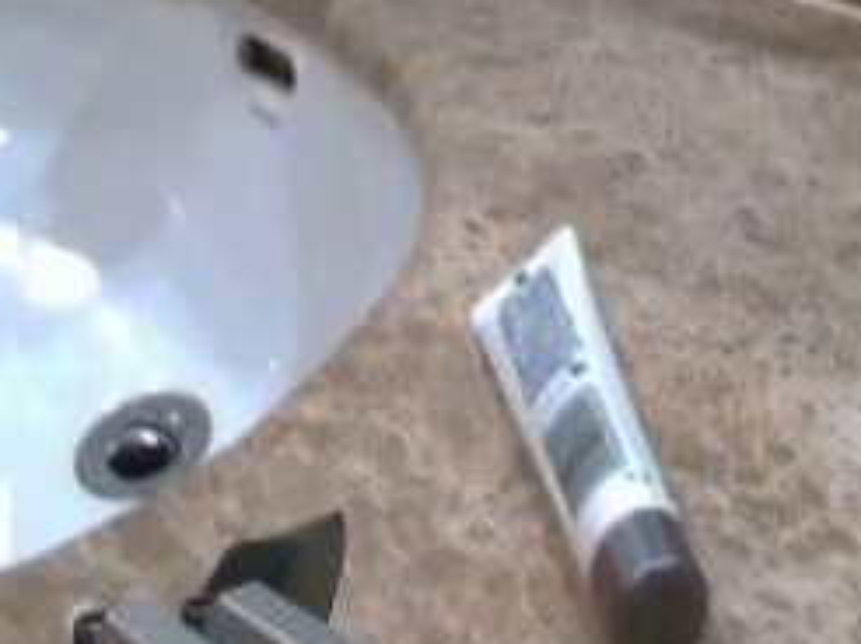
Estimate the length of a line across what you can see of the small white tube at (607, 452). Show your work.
Physical size ≈ 2.3 cm
Edges: (545, 476), (646, 438)
Size in pixels = √((646 - 545)² + (476 - 438)²) = 108 px
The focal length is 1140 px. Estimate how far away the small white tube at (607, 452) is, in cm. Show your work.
Distance = focal length × physical size / size in pixels = 1140 × 2.3 / 108 = 24.3 cm
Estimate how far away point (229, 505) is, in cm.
26.9
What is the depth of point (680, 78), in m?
0.427
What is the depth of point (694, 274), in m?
0.331
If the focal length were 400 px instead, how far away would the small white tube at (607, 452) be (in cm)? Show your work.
Distance = focal length × physical size / size in pixels = 400 × 2.3 / 108 = 8.5 cm
